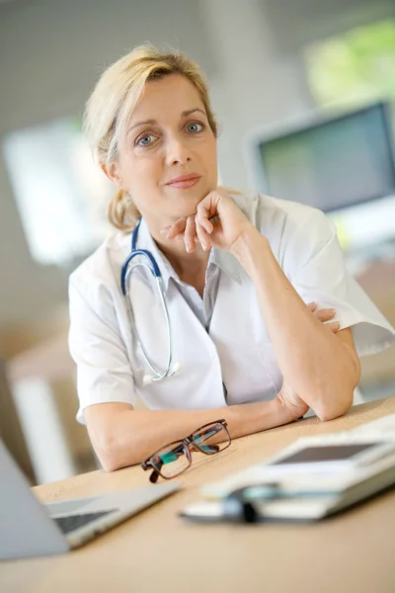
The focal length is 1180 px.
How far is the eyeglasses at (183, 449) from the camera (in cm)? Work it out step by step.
Opposite edges: (143, 470), (227, 423)
Actual span: about 9.5 cm
Span in pixels = sqrt((227 - 143)^2 + (470 - 423)^2) = 96 px
Depth = focal length * actual span / span in pixels = 1180 * 9.5 / 96 = 116.8 cm
